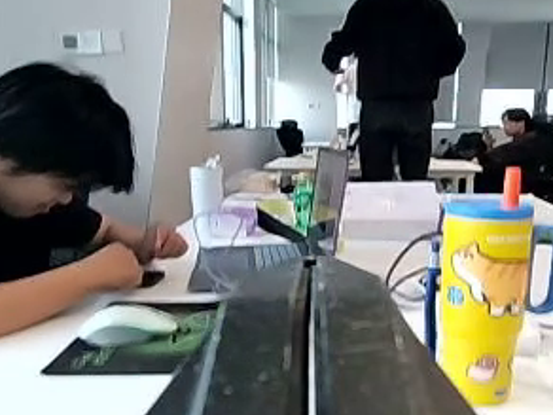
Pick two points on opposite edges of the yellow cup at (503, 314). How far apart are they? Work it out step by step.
Physical span ≈ 19.7 cm
Edge pixels: (500, 401), (508, 206)
Span in pixels = √((508 - 500)² + (401 - 206)²) = 195 px
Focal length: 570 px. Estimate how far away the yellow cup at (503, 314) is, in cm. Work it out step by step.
Depth = focal length × physical span / span in pixels = 570 × 19.7 / 195 = 57.6 cm
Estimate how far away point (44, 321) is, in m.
0.81
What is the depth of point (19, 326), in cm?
77.8
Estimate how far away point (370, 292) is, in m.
0.08
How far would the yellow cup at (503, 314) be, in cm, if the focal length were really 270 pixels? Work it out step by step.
Depth = focal length × physical span / span in pixels = 270 × 19.7 / 195 = 27.3 cm
